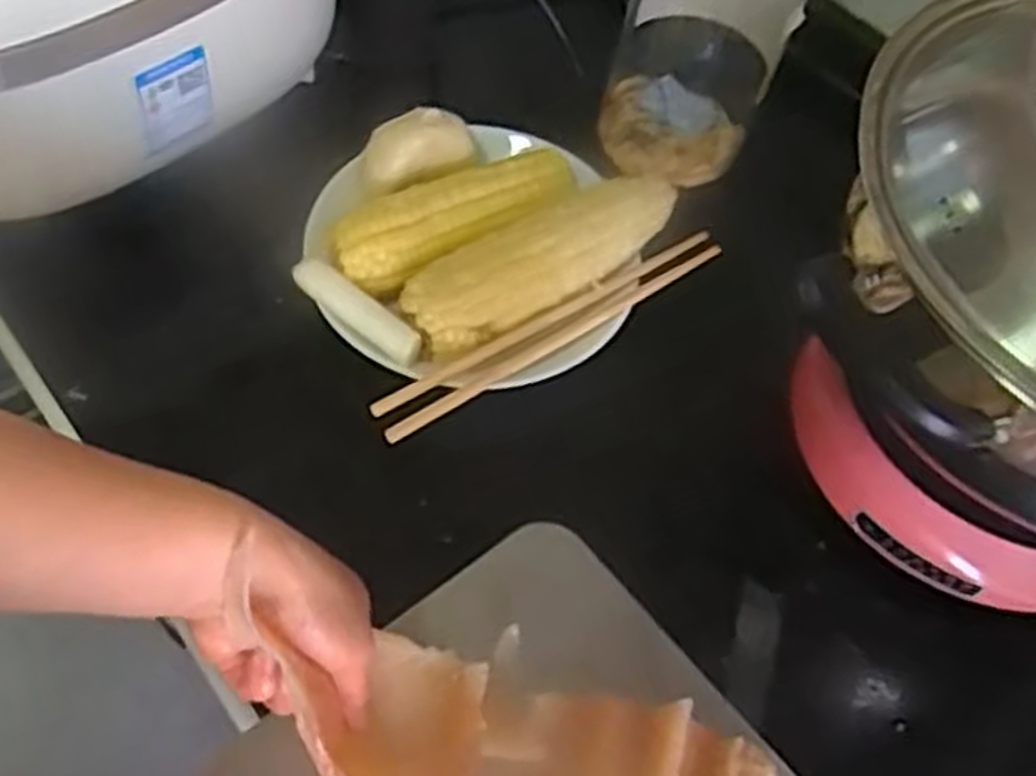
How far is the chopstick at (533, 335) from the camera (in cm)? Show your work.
Opposite edges: (382, 424), (713, 241)
Actual size ≈ 21.1 cm
Size in pixels = √((713 − 382)² + (424 − 241)²) = 378 px
Focal length ≈ 1020 px
Depth = focal length × actual size / size in pixels = 1020 × 21.1 / 378 = 56.9 cm
